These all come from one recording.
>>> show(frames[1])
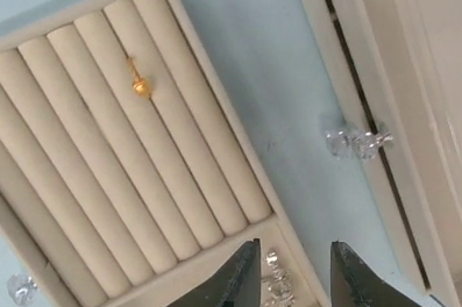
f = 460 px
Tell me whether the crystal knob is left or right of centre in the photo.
Right
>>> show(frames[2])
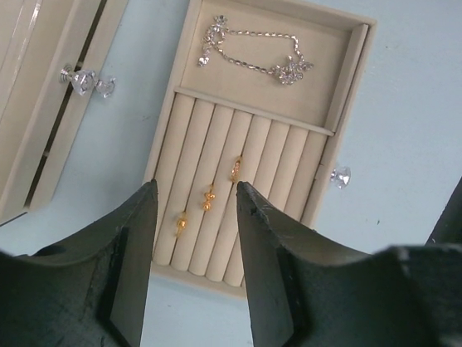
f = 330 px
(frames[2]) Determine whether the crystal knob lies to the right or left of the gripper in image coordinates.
Left
